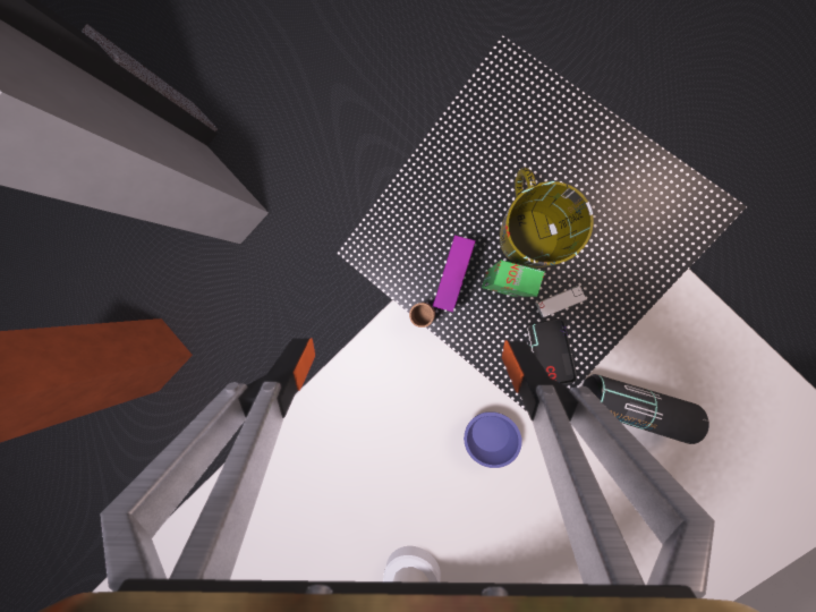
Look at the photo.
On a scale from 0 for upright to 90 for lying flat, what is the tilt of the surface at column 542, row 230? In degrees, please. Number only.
90
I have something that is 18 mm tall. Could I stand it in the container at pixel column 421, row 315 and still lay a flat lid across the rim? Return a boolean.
True
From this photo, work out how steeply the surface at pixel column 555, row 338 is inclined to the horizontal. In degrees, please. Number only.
0
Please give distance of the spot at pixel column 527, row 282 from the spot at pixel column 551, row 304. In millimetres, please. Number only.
141
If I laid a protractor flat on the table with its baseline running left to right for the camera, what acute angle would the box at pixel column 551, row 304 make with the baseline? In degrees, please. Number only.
24
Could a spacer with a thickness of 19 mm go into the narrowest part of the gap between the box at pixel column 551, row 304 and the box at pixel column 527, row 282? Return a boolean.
True
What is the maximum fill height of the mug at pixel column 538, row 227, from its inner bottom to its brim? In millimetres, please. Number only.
89
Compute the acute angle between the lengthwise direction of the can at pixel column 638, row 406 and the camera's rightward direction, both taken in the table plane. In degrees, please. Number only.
16
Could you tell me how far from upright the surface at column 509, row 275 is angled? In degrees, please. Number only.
90
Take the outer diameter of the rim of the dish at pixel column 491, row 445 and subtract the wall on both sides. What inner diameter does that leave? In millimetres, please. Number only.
72
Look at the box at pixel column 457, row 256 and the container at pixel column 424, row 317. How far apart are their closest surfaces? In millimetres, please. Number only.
5
